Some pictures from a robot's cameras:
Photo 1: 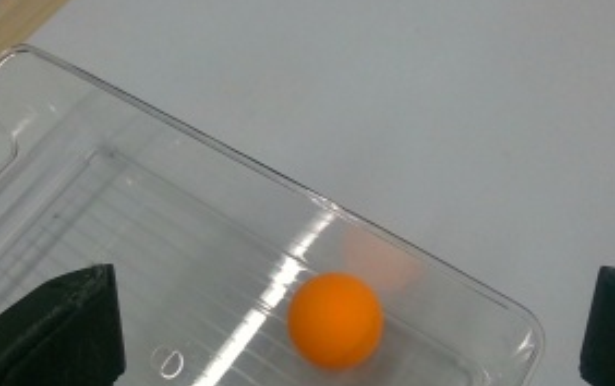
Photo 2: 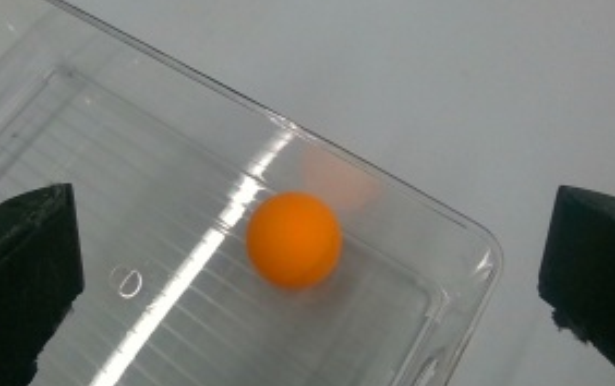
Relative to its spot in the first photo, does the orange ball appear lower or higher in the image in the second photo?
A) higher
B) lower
A
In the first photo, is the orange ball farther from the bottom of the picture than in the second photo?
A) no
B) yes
A
